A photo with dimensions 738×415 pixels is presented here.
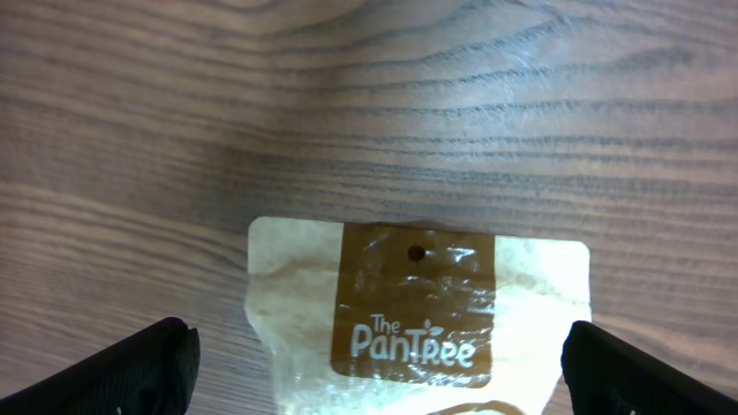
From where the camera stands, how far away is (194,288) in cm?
18.8

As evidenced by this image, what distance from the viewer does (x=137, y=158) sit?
171 millimetres

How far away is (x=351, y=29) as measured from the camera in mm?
151

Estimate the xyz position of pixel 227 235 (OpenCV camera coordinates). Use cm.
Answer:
(-6.8, 1.3, 17.9)

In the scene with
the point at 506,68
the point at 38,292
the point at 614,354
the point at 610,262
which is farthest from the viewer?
the point at 38,292

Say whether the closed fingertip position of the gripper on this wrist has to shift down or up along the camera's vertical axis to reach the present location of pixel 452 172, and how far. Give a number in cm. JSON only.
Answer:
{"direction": "up", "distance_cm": 5.0}

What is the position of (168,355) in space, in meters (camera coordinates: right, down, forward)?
(-0.047, 0.034, 0.086)

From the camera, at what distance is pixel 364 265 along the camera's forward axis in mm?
169

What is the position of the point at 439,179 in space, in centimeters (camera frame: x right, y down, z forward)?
(3.1, -1.3, 16.6)

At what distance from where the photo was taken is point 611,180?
0.530ft

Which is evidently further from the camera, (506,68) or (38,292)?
(38,292)

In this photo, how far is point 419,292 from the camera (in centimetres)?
16.4

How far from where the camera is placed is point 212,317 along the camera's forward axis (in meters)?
0.19

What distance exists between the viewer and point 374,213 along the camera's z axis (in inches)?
6.75

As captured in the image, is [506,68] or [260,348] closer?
[506,68]

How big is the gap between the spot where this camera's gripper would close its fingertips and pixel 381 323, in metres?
0.07

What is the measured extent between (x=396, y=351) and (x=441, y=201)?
2.69 inches

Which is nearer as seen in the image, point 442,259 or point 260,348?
point 442,259

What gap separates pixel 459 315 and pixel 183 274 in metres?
0.13

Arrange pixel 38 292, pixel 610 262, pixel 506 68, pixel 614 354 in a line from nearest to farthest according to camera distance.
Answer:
pixel 614 354
pixel 506 68
pixel 610 262
pixel 38 292

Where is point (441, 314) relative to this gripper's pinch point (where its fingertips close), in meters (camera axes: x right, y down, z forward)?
(0.032, 0.012, 0.068)

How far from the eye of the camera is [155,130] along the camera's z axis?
0.546ft

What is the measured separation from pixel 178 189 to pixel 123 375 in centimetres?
11.8

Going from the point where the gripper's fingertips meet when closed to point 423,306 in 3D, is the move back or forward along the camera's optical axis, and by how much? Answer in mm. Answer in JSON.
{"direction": "forward", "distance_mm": 68}

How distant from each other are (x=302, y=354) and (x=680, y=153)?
185mm

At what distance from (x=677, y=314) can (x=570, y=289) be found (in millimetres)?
61

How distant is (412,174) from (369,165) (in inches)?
0.76
